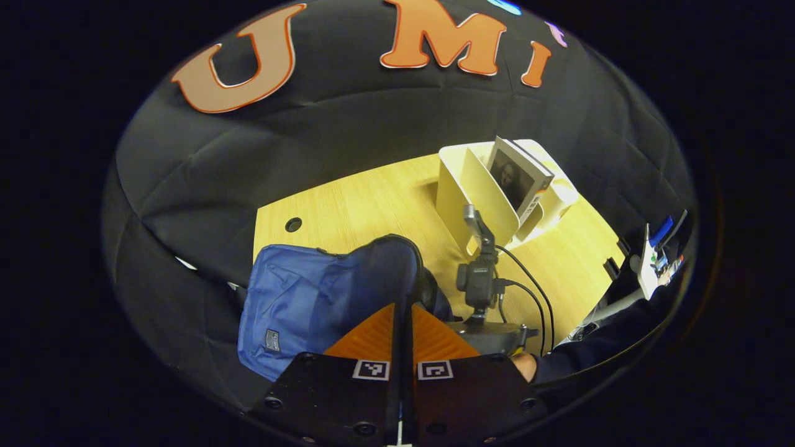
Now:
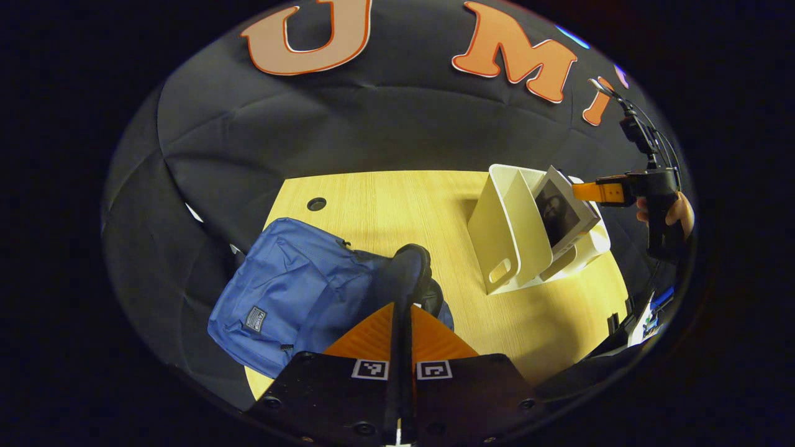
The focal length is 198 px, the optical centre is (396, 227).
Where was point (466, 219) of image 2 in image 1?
[433, 201]
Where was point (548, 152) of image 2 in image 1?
[496, 122]
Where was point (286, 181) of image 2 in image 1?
[258, 211]
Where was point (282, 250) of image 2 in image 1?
[275, 274]
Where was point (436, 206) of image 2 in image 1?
[402, 197]
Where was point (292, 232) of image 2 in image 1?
[278, 256]
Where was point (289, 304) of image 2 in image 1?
[293, 319]
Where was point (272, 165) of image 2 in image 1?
[242, 199]
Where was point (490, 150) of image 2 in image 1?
[439, 133]
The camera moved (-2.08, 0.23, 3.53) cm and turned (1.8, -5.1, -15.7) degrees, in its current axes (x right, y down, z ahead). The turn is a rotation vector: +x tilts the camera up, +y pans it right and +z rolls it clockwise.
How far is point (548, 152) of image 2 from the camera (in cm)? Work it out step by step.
Match in image 1: (496, 122)
Lens distortion: too large to triangulate
Depth by eye: about 51.7 cm
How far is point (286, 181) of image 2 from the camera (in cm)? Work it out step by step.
Match in image 1: (258, 211)
Lens distortion: too large to triangulate
Depth by eye: about 60.5 cm
